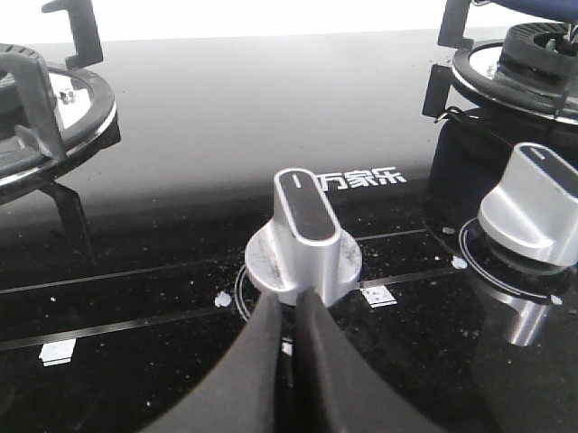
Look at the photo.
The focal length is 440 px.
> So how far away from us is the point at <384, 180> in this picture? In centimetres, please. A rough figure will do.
24
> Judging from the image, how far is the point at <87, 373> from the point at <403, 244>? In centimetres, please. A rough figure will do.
13
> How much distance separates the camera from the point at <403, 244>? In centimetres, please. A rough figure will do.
19
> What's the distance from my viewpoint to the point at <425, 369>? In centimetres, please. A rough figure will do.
14
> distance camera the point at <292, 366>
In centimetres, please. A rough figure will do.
10
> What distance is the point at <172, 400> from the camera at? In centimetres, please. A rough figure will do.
13
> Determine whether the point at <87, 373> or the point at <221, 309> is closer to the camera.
point at <87, 373>
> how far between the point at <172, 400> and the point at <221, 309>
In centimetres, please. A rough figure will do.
4
